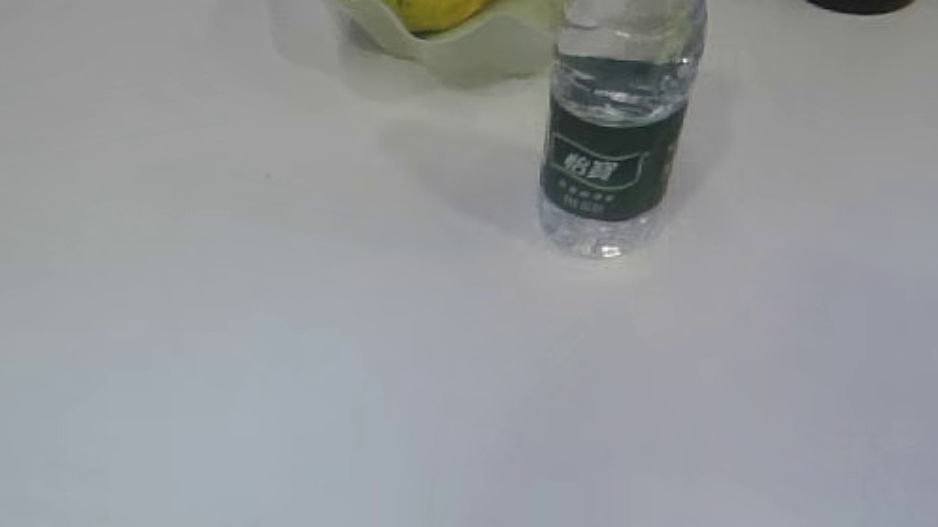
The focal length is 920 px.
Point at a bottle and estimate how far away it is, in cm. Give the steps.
Position in the image: (629, 46)
Opposite edges: (551, 75), (684, 109)
Size in pixels = √((684 - 551)² + (109 - 75)²) = 137 px
Physical size ≈ 5.8 cm
Distance from the camera = focal length × physical size / size in pixels = 920 × 5.8 / 137 = 38.9 cm
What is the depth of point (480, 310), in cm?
43.9
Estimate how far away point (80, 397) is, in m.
0.424
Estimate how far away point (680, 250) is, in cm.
45.3
